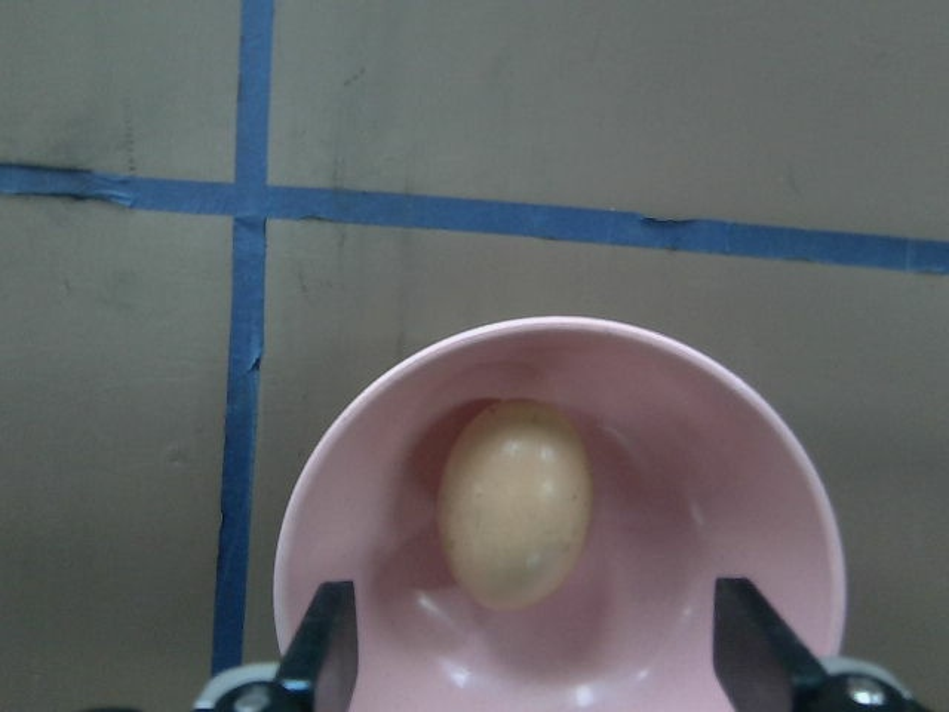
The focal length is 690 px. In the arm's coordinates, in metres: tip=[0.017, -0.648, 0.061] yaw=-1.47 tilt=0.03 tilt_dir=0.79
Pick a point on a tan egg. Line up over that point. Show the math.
Tan egg: at (515, 493)
Where the gripper would land: (527, 569)
Error right in the picture: about -0.003 m
Error up in the picture: about 0.019 m
Picture right, in the arm's axes = (cos(yaw), sin(yaw)) = (cos(-1.47), sin(-1.47)) = (0.101, -0.995)
Picture up, in the arm's axes = (-sin(yaw), cos(yaw)) = (0.995, 0.101)
Move = error right * picture right + error up * picture up = -0.003 * (0.101, -0.995) + 0.019 * (0.995, 0.101) = (0.019, 0.005) m
Goal = tip + move = (0.017, -0.648) + (0.019, 0.005) = (0.036, -0.643) m
Length of the move = sqrt(0.019^2 + 0.005^2) = 0.01965 m
Lined up to begin with (within 0.02 m)? 0.01965 < 0.02, so yes
